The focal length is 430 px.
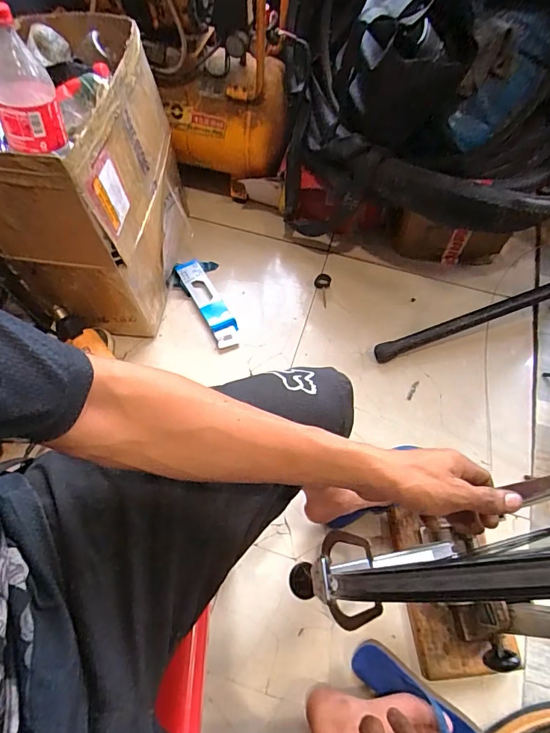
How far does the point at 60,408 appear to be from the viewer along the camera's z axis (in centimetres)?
28.4

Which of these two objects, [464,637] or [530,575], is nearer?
[530,575]

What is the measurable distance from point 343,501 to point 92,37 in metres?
1.04

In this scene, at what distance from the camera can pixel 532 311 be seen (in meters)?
1.16

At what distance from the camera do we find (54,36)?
83.8 centimetres

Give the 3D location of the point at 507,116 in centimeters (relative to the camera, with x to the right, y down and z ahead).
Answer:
(51.1, -55.1, 94.9)

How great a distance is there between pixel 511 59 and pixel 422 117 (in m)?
0.20

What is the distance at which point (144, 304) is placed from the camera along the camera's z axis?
3.289ft

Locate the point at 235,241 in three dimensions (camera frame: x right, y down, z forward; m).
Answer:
(-0.114, -0.363, 1.254)

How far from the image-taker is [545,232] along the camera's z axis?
1.23 m

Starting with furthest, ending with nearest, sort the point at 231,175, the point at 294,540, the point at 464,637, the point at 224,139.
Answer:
the point at 231,175 > the point at 224,139 > the point at 294,540 > the point at 464,637

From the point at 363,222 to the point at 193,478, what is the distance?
94.9 centimetres

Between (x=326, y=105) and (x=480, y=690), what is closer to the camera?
(x=480, y=690)

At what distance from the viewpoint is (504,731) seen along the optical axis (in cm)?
75.4

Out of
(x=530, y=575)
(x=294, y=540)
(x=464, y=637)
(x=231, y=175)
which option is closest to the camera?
(x=530, y=575)

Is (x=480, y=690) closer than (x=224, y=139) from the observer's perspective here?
Yes

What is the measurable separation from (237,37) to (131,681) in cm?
114.0

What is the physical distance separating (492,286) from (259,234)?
2.208 feet

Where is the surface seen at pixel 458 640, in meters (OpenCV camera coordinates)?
(0.331, 0.496, 0.780)

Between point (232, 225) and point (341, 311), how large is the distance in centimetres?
42.6

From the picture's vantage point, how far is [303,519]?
0.92m

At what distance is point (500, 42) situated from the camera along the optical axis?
0.86 meters

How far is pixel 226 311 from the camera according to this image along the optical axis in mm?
1111
